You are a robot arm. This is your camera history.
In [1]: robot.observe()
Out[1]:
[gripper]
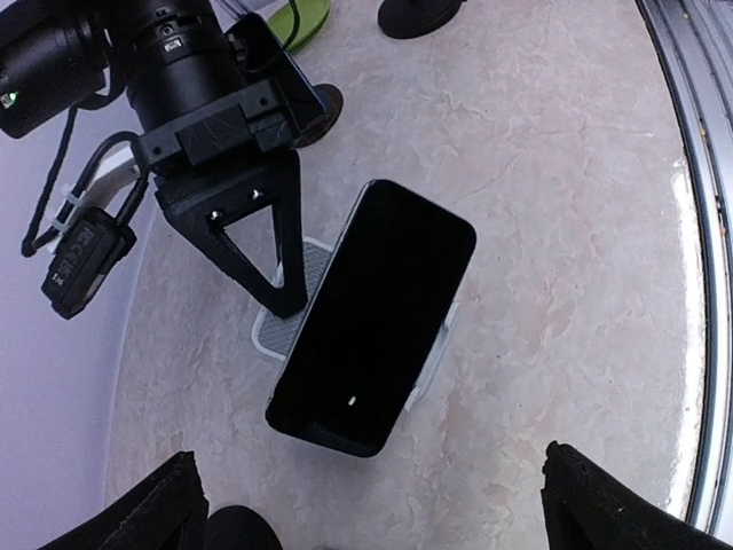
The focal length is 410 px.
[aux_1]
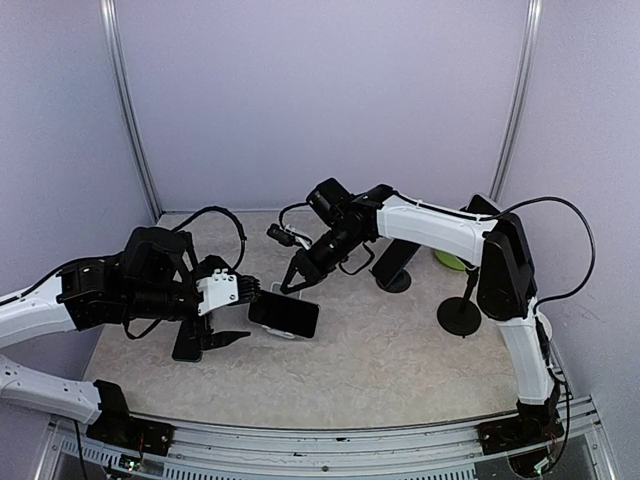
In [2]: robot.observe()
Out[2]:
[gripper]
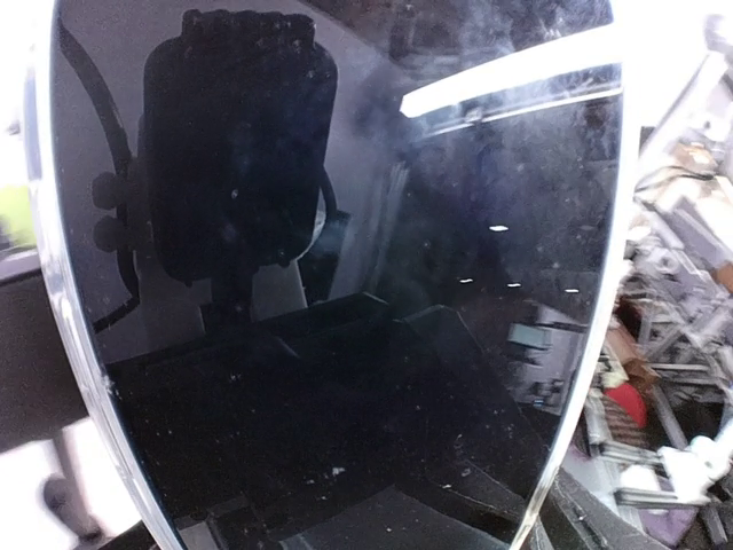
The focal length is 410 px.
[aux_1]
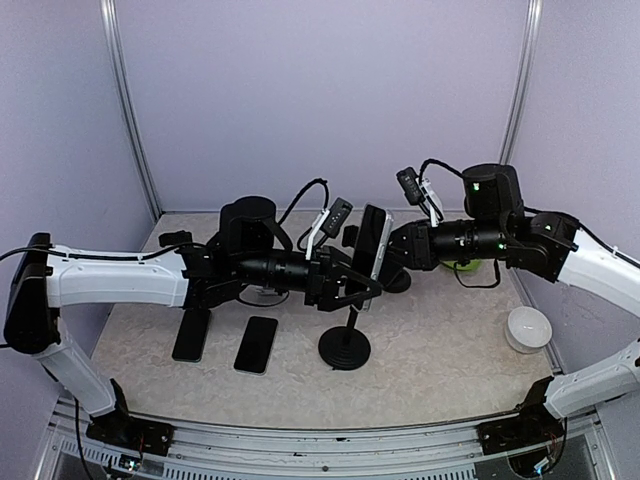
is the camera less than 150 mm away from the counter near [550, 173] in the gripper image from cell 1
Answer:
no
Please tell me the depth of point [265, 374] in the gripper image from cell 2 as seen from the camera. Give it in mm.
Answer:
55 mm
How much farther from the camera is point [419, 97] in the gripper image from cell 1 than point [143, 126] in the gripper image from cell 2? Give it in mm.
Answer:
346 mm
